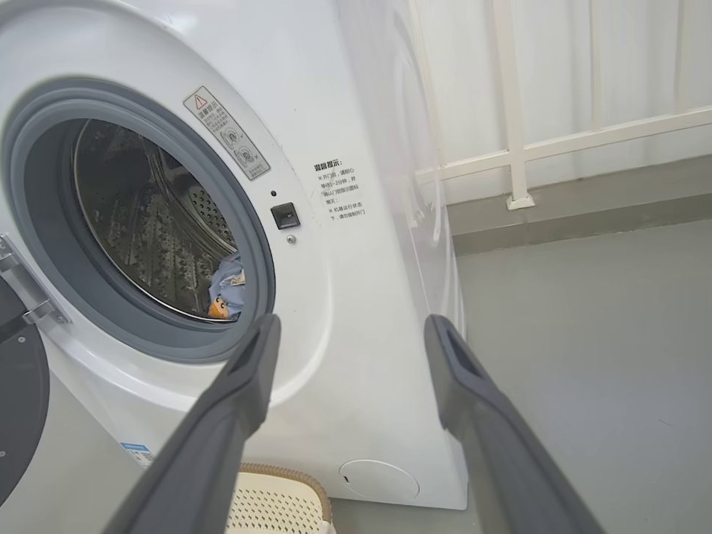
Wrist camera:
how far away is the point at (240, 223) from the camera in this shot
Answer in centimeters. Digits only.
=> 32.2
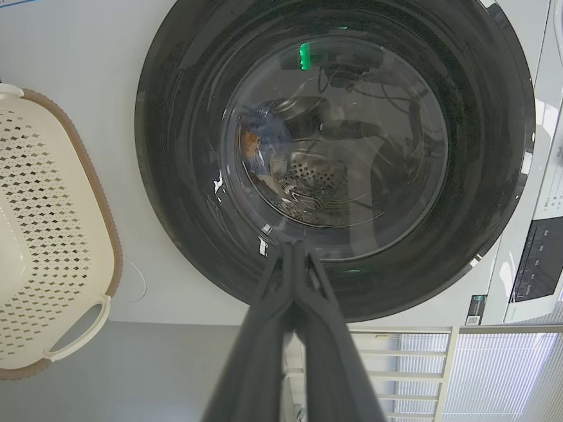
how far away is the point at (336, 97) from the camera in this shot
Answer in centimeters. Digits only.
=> 38.4
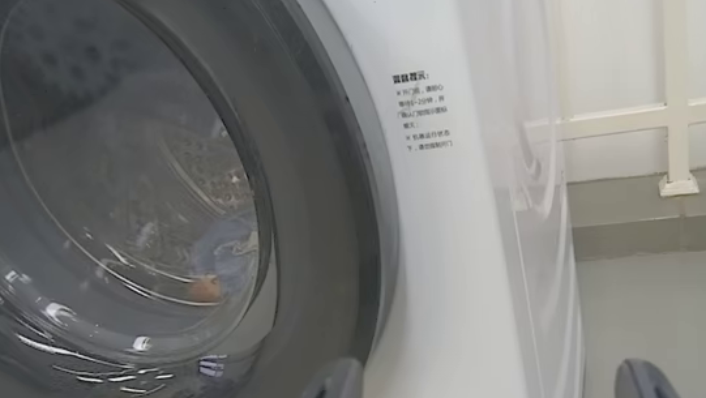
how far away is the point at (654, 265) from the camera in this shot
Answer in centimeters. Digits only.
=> 106.5
